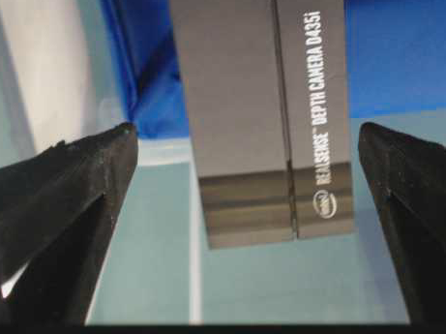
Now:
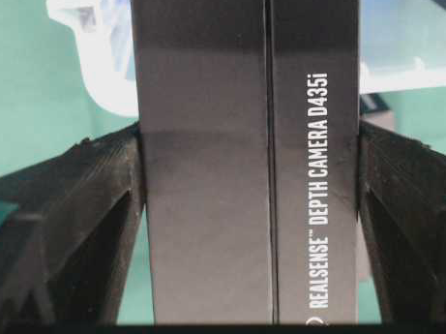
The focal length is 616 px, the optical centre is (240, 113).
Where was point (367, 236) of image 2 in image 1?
on the gripper
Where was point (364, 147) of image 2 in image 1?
on the gripper
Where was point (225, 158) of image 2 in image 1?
out of view
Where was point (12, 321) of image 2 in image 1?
on the gripper
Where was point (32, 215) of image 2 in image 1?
on the gripper
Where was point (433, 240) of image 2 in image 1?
on the gripper
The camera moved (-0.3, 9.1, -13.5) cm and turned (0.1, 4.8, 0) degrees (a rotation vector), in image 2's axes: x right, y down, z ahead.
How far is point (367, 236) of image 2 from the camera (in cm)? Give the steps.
Same point in image 1: it moves with the camera, so can't triangulate
Depth ~ 14.4 cm
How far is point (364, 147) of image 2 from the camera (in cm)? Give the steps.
Same point in image 1: it moves with the camera, so can't triangulate
Depth ~ 14.6 cm
